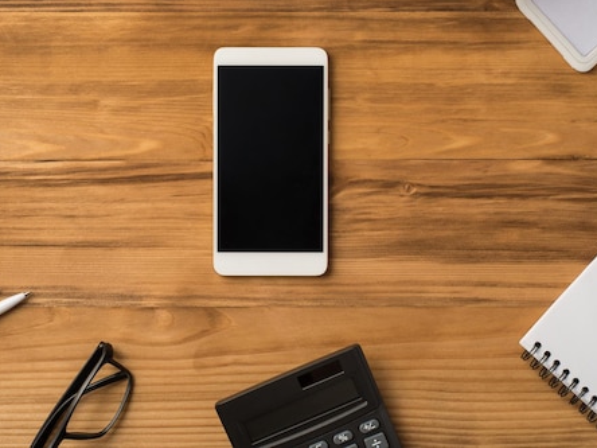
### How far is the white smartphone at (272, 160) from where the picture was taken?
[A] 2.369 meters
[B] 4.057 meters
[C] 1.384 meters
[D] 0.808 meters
D

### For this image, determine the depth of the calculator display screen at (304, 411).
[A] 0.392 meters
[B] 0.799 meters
B

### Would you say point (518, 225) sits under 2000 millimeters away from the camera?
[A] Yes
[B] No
A

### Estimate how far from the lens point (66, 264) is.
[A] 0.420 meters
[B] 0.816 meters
B

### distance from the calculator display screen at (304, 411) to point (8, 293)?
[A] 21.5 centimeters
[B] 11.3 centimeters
A

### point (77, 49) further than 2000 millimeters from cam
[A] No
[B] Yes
A

